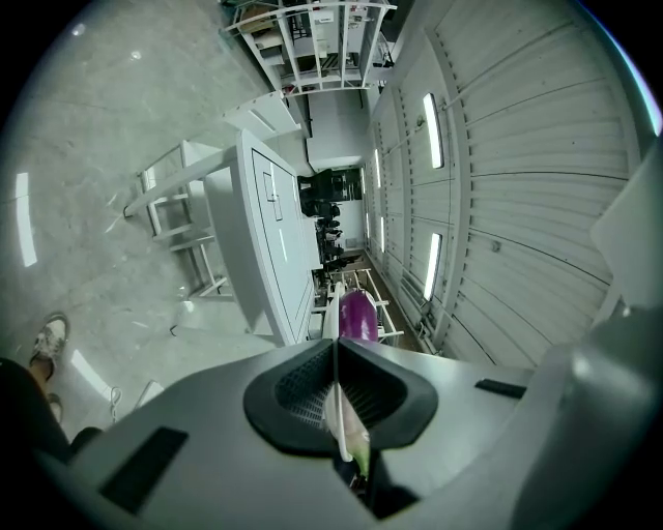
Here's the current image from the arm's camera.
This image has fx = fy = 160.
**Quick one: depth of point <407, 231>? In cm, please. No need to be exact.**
354 cm

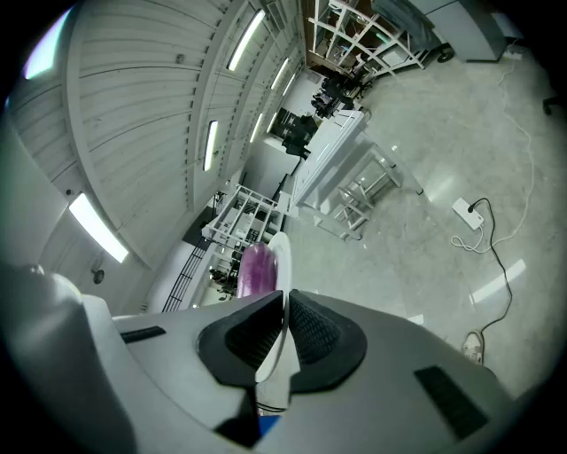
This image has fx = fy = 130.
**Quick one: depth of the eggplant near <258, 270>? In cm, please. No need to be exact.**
16 cm

